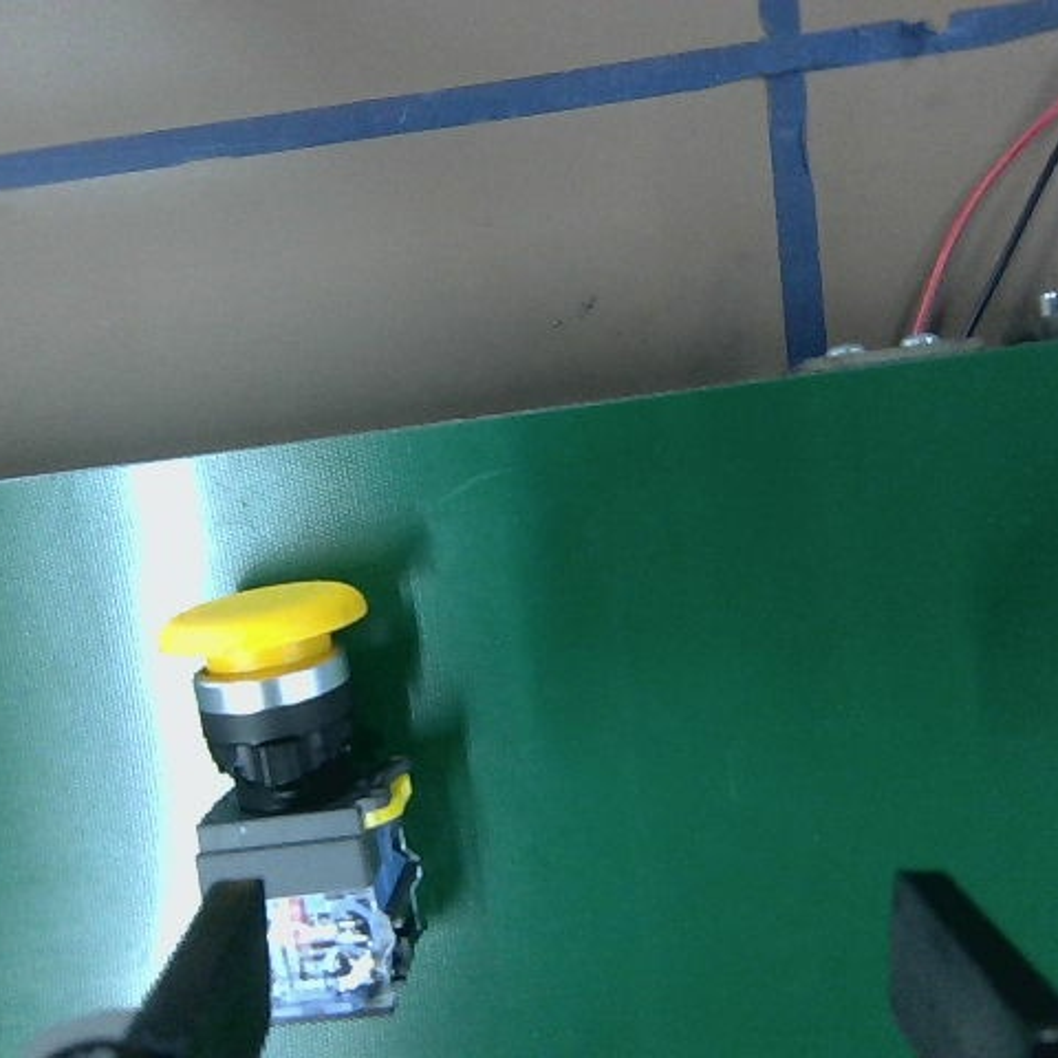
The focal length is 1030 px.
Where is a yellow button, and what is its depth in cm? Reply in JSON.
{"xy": [281, 627], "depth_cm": 19.3}
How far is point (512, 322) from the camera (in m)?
0.28
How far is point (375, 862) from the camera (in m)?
0.19
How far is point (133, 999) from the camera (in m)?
0.22
